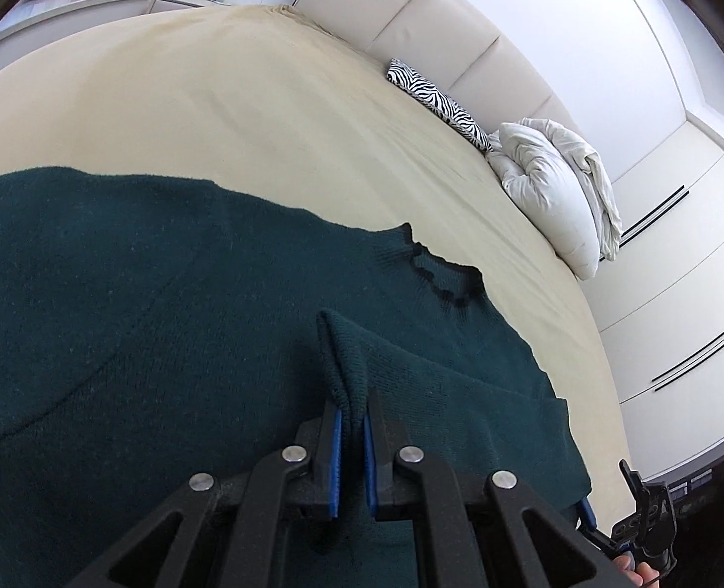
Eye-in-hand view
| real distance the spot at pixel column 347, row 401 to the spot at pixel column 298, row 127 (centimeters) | 26.3 |
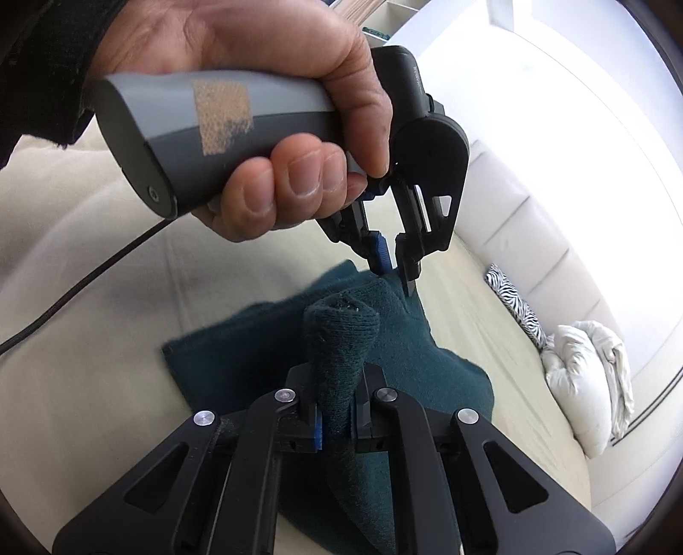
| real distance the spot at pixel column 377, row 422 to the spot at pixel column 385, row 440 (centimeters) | 0.7 |
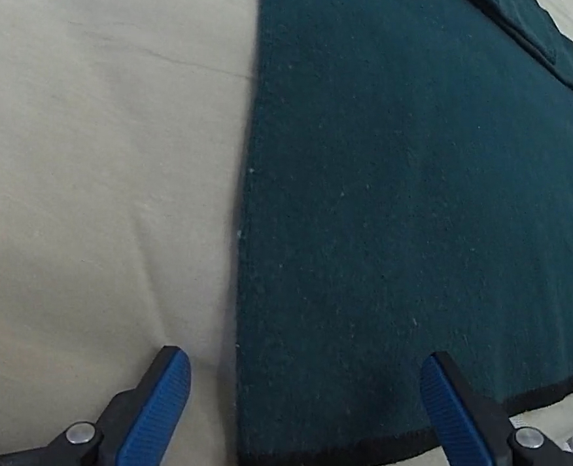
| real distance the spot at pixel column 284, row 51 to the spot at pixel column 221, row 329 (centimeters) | 11.0 |
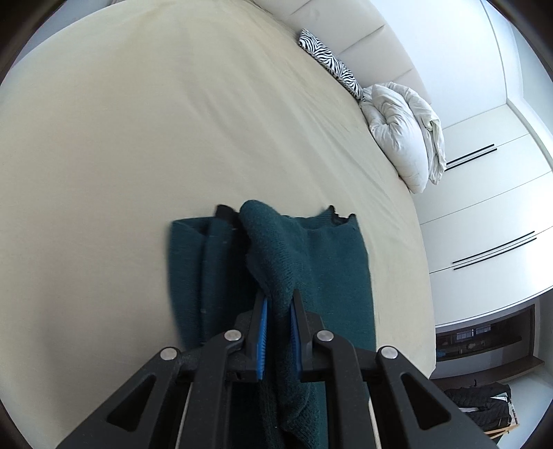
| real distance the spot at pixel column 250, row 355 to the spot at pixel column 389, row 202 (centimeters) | 64.8 |
